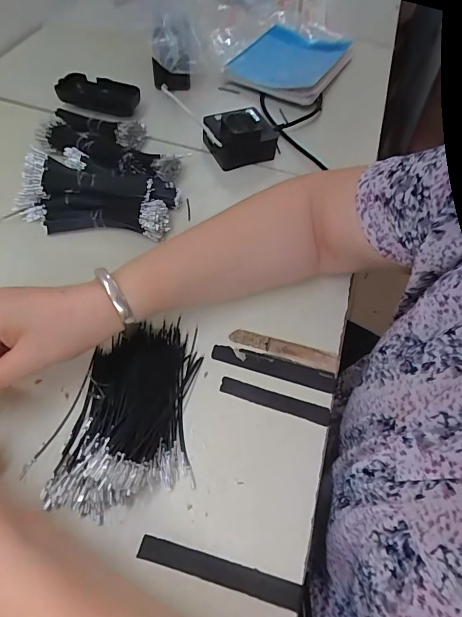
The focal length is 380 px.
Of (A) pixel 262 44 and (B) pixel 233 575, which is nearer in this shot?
(B) pixel 233 575

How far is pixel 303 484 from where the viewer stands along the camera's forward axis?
0.298 metres

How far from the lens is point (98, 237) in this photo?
417 millimetres

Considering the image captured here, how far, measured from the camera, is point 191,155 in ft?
1.576

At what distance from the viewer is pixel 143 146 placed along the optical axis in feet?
1.597

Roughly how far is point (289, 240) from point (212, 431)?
0.620 feet

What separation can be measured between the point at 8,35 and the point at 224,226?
500mm

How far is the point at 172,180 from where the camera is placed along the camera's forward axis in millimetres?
450

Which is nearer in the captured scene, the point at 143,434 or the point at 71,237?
the point at 143,434

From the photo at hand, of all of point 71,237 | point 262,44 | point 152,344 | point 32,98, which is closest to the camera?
point 152,344

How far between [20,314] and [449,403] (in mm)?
295

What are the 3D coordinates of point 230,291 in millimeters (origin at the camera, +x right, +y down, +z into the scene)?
(0, -17, 361)

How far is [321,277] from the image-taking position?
0.394 m

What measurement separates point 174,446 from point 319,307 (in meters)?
0.205

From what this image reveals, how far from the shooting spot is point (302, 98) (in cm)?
55.6

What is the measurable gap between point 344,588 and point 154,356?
10.33 inches

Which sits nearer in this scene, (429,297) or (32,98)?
(429,297)

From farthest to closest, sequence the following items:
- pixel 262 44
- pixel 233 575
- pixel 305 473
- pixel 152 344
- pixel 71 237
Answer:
pixel 262 44 > pixel 71 237 > pixel 152 344 > pixel 305 473 > pixel 233 575

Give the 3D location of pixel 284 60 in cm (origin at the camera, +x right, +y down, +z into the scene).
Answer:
(8.4, -39.2, 59.6)

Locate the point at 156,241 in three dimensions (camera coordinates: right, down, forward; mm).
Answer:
(-81, -73, 412)

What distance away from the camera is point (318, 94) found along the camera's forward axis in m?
0.563

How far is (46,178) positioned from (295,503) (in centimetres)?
39.1

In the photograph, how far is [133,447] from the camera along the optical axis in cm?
28.1
